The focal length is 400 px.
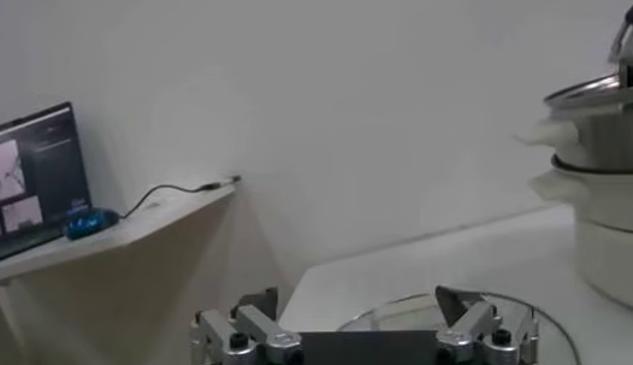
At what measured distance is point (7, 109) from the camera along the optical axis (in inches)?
34.99

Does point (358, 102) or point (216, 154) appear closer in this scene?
point (358, 102)

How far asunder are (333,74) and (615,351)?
1.958 ft

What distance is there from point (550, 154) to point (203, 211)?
683 mm

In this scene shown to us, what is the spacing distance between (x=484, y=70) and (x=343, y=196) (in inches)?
13.60

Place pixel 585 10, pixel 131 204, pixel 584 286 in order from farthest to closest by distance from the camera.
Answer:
pixel 131 204
pixel 585 10
pixel 584 286

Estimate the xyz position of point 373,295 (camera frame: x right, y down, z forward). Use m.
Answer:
(0.086, 0.169, 0.584)

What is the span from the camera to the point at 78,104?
0.857m

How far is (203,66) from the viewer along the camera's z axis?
79.5 cm

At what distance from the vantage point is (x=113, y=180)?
870mm

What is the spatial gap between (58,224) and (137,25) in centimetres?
42.8

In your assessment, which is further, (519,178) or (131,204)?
(131,204)

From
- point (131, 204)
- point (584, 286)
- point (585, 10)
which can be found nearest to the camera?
point (584, 286)

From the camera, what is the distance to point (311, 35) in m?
0.750

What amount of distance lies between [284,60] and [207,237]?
39.6 centimetres

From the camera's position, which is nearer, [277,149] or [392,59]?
[392,59]

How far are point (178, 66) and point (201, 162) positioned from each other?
19.0 centimetres

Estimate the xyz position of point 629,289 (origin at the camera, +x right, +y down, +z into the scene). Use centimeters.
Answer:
(29.5, 10.0, 35.3)

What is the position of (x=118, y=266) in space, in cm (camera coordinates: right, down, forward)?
(-44.4, 18.9, 89.7)

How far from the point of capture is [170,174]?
33.24 inches

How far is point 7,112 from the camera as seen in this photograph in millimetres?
890

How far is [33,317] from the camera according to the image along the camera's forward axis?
0.960 meters

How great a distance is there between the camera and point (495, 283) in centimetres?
50.5
